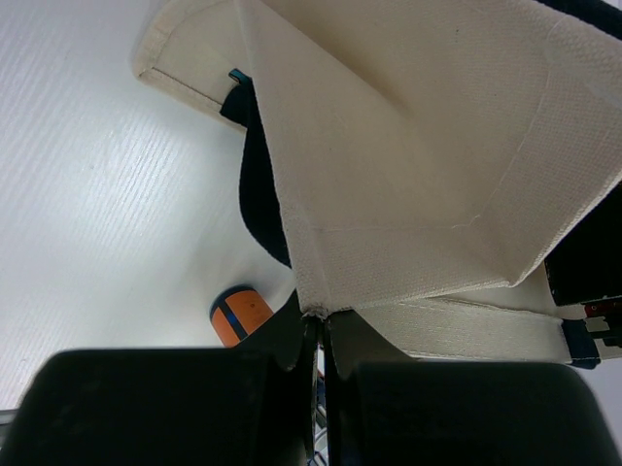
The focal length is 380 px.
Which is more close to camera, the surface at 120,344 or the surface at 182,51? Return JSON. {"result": "surface at 182,51"}
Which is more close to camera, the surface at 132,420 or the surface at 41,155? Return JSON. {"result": "surface at 132,420"}
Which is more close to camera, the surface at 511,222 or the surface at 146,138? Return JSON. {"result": "surface at 511,222"}
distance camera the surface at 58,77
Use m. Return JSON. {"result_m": 0.205}
